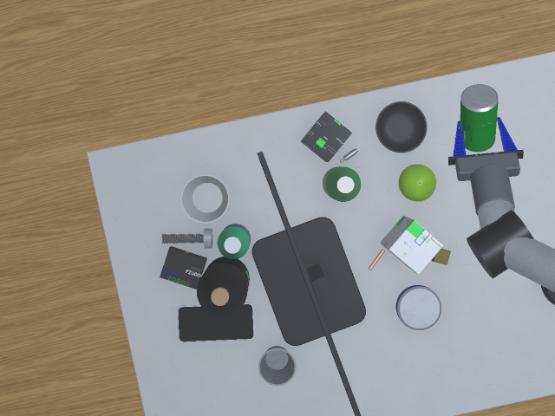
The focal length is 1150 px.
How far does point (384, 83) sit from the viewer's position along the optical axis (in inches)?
116.74

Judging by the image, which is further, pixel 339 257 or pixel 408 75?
pixel 408 75

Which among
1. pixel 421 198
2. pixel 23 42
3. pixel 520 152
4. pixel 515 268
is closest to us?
pixel 515 268

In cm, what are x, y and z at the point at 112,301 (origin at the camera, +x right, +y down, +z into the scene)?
(-42.7, 24.1, 298.2)

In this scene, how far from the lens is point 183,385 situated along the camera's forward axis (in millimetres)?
2250

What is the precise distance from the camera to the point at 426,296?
2.211 metres

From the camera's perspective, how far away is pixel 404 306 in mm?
2211

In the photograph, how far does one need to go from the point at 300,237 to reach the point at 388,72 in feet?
2.859

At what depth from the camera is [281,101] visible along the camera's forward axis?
296.5cm

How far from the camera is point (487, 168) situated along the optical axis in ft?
6.549

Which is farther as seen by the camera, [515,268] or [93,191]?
[93,191]

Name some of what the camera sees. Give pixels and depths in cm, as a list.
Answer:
- phone (213, 327): 223.8 cm
- bottle (224, 287): 195.2 cm

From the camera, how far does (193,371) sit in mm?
2249

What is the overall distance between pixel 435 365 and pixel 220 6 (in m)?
1.175

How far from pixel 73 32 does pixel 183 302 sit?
1.011 m

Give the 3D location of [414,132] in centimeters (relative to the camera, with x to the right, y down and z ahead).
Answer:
(26.4, -14.7, 222.9)

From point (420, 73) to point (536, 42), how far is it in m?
0.309

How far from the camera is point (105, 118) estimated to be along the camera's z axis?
296.4 centimetres
